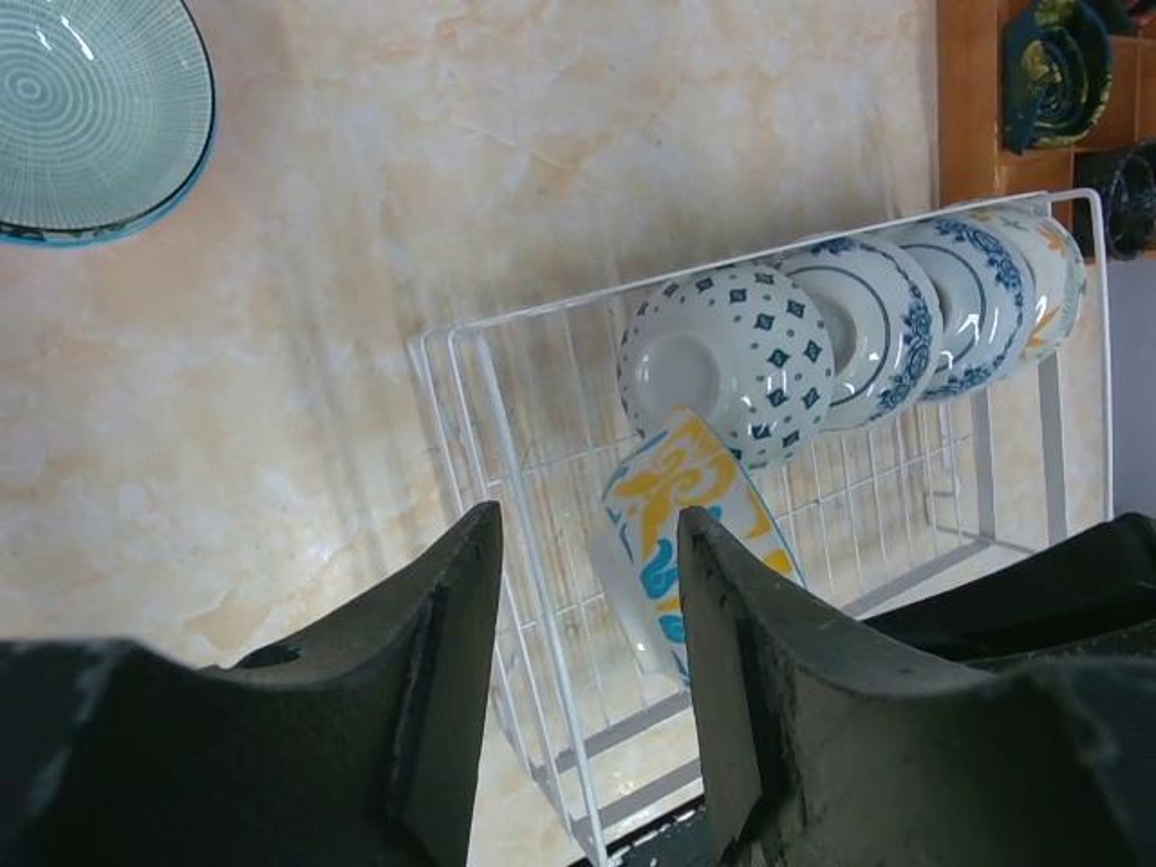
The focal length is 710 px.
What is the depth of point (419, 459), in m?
0.405
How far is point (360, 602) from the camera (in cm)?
9.5
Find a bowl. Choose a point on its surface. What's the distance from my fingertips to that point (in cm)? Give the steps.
Where the fingertips would meet: at (591, 525), depth ≈ 14.9 cm
Bowl: at (728, 342), depth ≈ 33.4 cm
Forward = object depth - fingertip depth = 33.4 - 14.9 = 18.5 cm
Right of the fingertips ≈ 6.6 cm
Down from the fingertips ≈ -6.3 cm
Straight-line distance = √(forward² + right² + down²) = √(18.5² + 6.6² + (-6.3)²) = 20.6 cm
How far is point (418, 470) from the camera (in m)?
0.405
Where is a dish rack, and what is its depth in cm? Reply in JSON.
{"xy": [885, 513], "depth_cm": 56.8}
